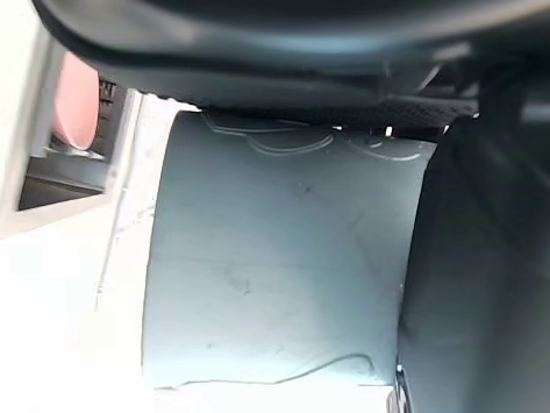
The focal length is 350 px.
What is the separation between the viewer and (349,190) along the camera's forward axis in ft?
0.240

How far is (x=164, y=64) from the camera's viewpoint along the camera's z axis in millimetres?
57

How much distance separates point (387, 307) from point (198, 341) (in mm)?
38

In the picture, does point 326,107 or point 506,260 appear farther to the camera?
point 326,107

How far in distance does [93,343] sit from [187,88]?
826 mm

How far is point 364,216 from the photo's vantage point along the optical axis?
72 mm

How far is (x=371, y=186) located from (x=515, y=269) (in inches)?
1.38

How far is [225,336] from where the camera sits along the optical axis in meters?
0.071

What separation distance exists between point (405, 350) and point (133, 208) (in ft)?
2.446

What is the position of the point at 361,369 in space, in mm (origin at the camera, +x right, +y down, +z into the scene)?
(17, 33, 68)

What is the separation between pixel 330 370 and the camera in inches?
2.68

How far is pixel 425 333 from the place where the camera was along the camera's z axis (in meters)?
0.058

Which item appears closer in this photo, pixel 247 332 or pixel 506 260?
pixel 506 260

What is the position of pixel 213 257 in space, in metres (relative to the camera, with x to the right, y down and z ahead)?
(-0.012, 0.010, 0.071)

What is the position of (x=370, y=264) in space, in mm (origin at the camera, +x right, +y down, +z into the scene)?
(20, 12, 70)

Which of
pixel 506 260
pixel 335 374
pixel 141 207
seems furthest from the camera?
pixel 141 207

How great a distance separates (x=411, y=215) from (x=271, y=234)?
0.098ft

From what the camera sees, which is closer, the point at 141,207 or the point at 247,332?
the point at 247,332

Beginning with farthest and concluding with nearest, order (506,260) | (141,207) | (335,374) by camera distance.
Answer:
(141,207) > (335,374) > (506,260)

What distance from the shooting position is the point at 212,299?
0.071m

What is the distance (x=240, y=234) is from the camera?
0.072 meters

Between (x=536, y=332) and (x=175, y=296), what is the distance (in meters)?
0.061

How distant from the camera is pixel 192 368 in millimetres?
71
